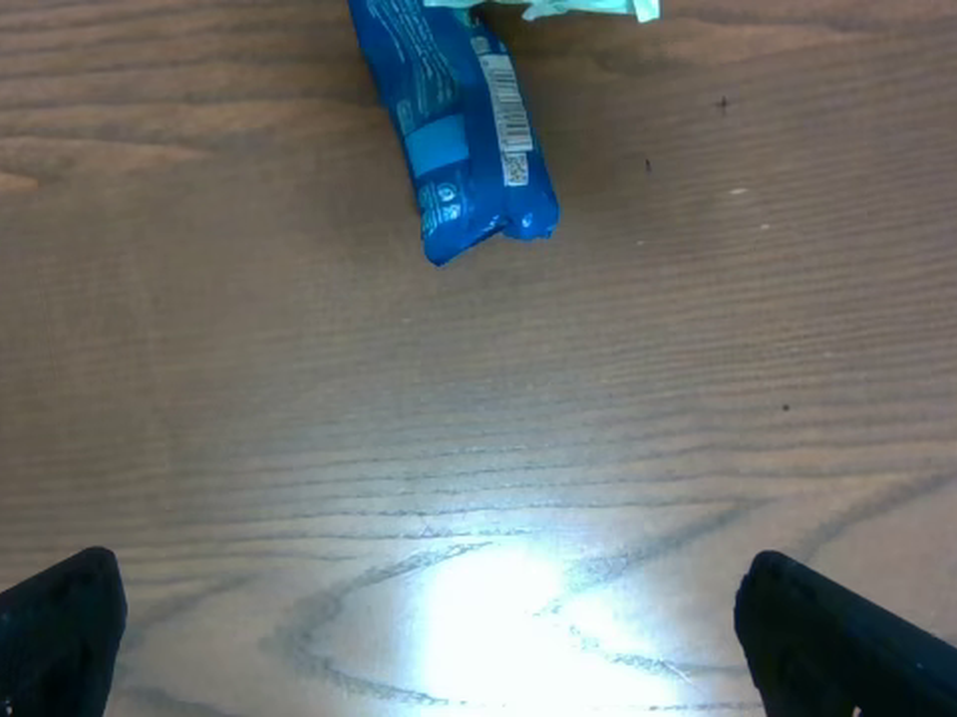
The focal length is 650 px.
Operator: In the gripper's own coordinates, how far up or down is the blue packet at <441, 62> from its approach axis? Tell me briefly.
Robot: You'd move 66 millimetres up.
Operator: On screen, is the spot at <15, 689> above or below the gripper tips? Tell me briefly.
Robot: The spot at <15, 689> appears below the gripper tips in the 2D image.
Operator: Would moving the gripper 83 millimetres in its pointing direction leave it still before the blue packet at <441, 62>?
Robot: yes
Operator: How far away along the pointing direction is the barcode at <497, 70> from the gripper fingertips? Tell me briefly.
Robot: 184 millimetres along the approach axis.
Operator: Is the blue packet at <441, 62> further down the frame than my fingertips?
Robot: No.
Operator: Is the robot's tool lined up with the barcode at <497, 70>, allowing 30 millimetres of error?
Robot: no
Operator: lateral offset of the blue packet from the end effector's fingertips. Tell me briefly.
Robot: For the blue packet: 6 millimetres to the right.
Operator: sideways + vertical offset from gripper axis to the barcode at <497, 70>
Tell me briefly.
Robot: Go 26 millimetres to the right and 63 millimetres up.
